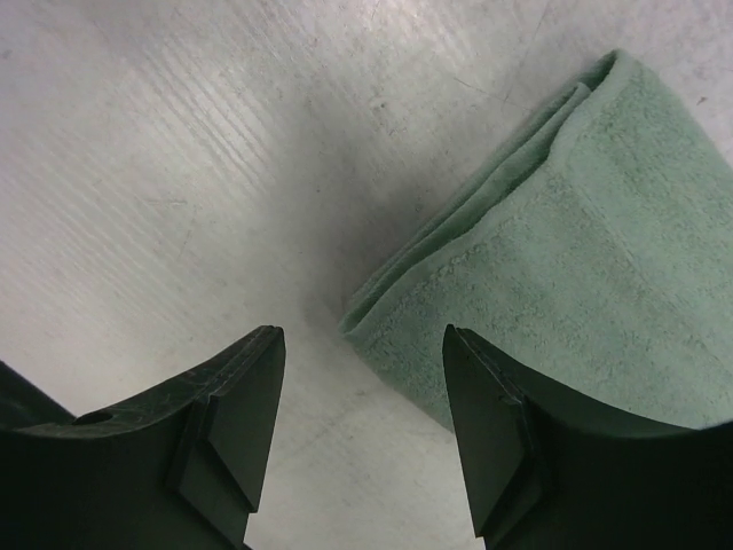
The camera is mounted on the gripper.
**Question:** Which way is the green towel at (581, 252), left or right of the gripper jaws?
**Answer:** Right for the green towel at (581, 252).

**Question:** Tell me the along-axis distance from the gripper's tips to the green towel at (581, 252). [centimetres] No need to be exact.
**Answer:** The green towel at (581, 252): 3 cm.

